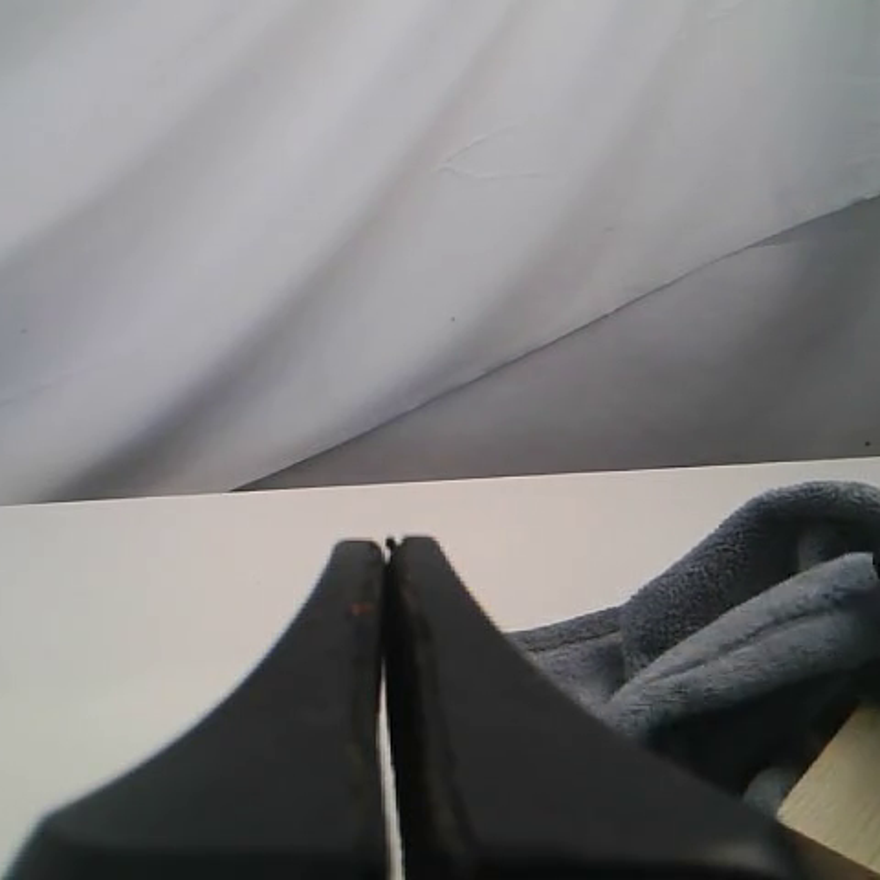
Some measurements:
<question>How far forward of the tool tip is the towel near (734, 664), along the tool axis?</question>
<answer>9.7 cm.</answer>
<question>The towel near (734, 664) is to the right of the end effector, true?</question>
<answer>yes</answer>
